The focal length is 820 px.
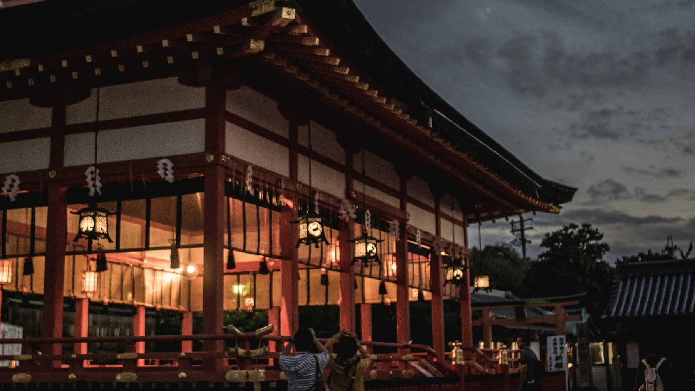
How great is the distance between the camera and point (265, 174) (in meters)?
12.0

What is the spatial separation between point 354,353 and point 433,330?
10.0m

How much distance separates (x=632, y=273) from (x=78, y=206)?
62.9ft

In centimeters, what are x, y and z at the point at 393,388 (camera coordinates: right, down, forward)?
(64, 269, 1155)

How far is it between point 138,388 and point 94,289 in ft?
26.9

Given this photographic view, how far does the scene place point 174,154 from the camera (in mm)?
11083

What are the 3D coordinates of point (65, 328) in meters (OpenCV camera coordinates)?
(-9.93, 4.67, 29.02)

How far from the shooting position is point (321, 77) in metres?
11.8

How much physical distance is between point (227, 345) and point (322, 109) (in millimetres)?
5299

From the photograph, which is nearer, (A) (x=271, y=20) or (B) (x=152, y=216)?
(A) (x=271, y=20)

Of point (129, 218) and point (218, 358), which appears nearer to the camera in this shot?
point (218, 358)

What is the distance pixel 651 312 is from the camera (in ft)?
82.5

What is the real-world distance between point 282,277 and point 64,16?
16.1 ft

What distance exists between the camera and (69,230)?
1693 centimetres

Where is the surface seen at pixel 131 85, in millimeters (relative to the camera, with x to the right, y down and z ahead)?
(-3075, -1567, 11594)

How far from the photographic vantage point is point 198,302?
65.7ft

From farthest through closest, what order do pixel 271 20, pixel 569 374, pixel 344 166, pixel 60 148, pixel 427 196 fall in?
pixel 569 374, pixel 427 196, pixel 344 166, pixel 60 148, pixel 271 20

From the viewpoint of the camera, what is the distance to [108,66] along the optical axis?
11.1m

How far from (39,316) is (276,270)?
1231cm

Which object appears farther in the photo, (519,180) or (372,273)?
(519,180)

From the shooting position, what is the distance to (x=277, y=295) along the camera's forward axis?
63.9ft

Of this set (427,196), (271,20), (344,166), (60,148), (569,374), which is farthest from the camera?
(569,374)

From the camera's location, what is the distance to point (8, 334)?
22.3 meters
